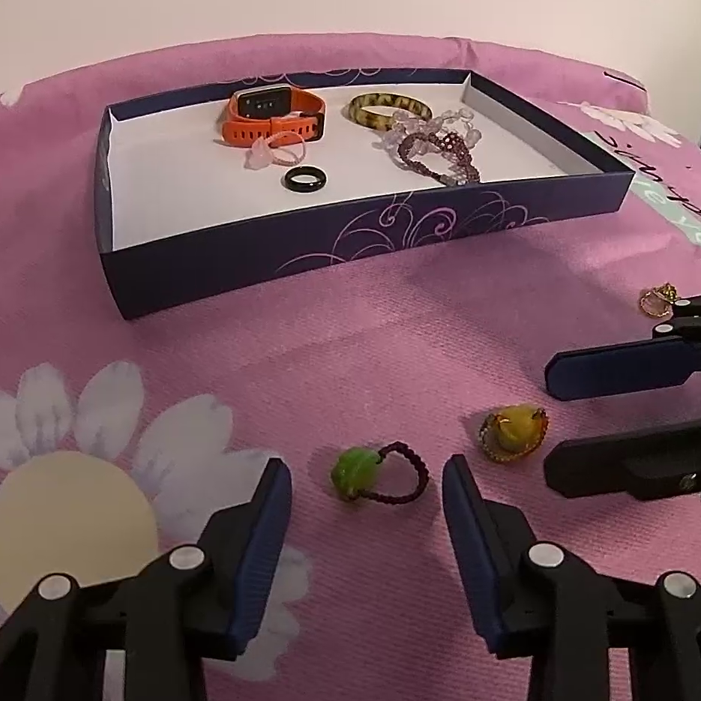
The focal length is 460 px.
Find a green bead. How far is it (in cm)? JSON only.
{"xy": [356, 468], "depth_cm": 12.3}
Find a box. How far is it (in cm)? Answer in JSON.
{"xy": [219, 208], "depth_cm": 21.3}
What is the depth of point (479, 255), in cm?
21.1
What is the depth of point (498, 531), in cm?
8.6
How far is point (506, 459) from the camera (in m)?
0.14
